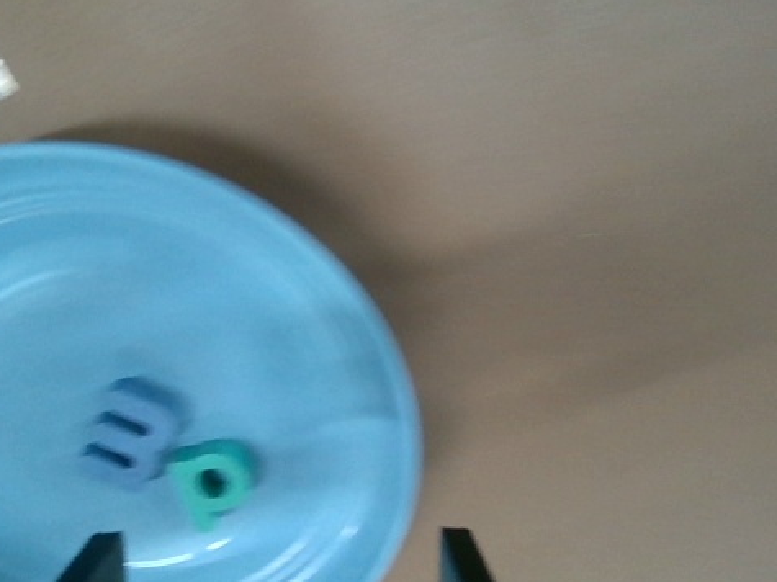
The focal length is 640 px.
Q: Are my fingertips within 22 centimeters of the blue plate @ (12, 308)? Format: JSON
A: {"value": true}
